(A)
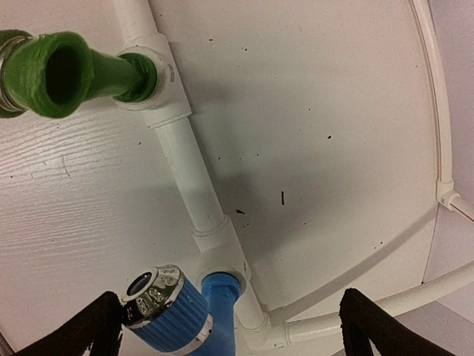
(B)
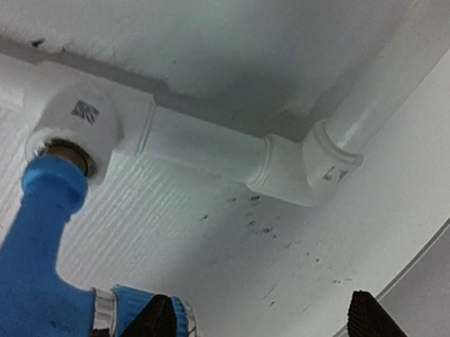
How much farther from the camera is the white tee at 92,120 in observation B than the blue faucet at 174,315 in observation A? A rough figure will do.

55 mm.

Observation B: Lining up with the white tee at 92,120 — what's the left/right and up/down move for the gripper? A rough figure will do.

Left by 75 mm; up by 25 mm.

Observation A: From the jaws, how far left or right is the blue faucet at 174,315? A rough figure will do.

Left by 25 mm.

